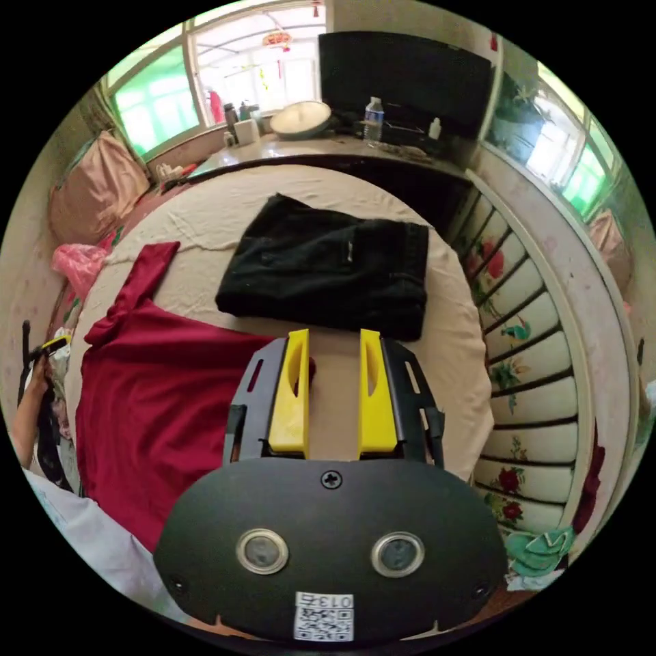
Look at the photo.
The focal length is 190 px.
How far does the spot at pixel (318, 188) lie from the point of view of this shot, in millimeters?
The camera sees the spot at pixel (318, 188) at a depth of 433 millimetres.
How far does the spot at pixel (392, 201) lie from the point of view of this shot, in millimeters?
The camera sees the spot at pixel (392, 201) at a depth of 417 millimetres.
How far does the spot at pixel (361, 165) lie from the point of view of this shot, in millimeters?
The camera sees the spot at pixel (361, 165) at a depth of 523 millimetres.
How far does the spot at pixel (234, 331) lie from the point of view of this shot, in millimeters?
The camera sees the spot at pixel (234, 331) at a depth of 255 millimetres.
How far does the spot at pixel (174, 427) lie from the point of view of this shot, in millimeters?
The camera sees the spot at pixel (174, 427) at a depth of 207 millimetres.
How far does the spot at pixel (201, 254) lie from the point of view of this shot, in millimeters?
The camera sees the spot at pixel (201, 254) at a depth of 345 millimetres.
